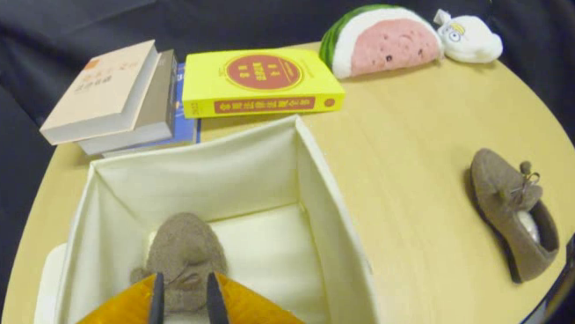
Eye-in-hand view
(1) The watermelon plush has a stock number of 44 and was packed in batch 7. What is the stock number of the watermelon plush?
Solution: Its stock number is 44.
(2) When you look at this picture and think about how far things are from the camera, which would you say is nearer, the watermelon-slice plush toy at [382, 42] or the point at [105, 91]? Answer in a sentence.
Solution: Measured from the camera, the closer of the watermelon-slice plush toy at [382, 42] and the point at [105, 91] is the point at [105, 91].
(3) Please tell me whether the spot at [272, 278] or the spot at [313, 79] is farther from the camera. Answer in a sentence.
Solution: Out of the spot at [272, 278] and the spot at [313, 79], the one further from the camera is the spot at [313, 79].
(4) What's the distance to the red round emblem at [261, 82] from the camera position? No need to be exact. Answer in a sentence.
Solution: The distance between the lens and the red round emblem at [261, 82] is 46 cm.
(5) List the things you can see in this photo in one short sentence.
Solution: There are several books, an open cream box, two brown shoes, a watermelon plush and a small white plush on a wooden table, with gripper fingers at the bottom edge.
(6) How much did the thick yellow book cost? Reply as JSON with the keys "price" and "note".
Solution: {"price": null, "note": "The price can't be told from the photo."}
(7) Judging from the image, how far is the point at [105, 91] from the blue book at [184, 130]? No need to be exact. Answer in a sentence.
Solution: A string stretched from the point at [105, 91] to the blue book at [184, 130] would measure 15 cm.
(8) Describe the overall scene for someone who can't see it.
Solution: A light wooden table with a rounded edge stands against dark fabric. Books and soft toys are along the far side, and one brown shoe lies on the right. An open cream box in front holds a matching shoe, with the gripper's orange and black fingers reaching over it.
